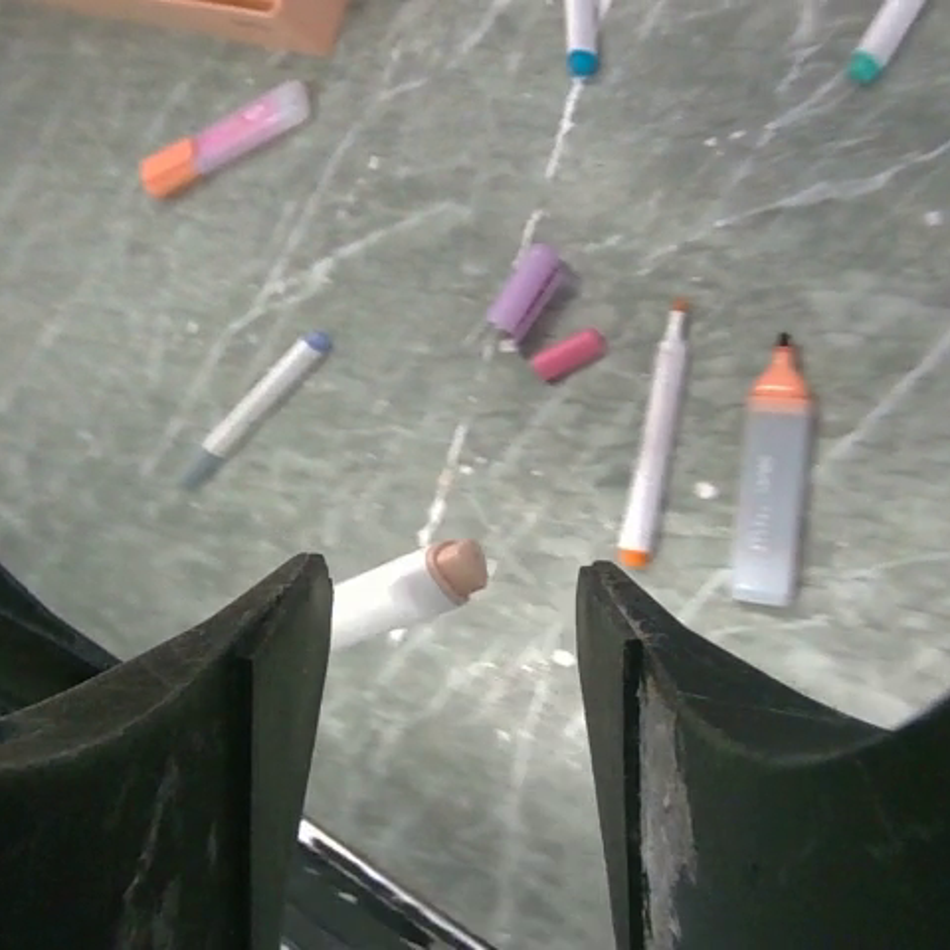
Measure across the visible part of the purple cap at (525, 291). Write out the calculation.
Actual span ~ 4.0 cm
Edges: (500, 328), (553, 252)
Span in the image = sqrt((553 - 500)**2 + (328 - 252)**2) = 93 px
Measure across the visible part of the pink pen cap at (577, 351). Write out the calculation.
Actual span ~ 3.2 cm
Edges: (536, 371), (602, 339)
Span in the image = sqrt((602 - 536)**2 + (371 - 339)**2) = 73 px
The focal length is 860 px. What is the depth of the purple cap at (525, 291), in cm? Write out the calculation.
Depth = focal length * actual span / span in the image = 860 * 4.0 / 93 = 37.0 cm
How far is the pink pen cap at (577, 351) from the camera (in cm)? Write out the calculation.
Depth = focal length * actual span / span in the image = 860 * 3.2 / 73 = 37.7 cm
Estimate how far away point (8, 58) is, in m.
0.597
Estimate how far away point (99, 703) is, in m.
0.086
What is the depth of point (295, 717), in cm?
12.4
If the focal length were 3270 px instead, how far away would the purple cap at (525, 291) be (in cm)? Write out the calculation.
Depth = focal length * actual span / span in the image = 3270 * 4.0 / 93 = 140.6 cm
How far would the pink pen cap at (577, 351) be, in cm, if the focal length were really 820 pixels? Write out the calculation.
Depth = focal length * actual span / span in the image = 820 * 3.2 / 73 = 35.9 cm
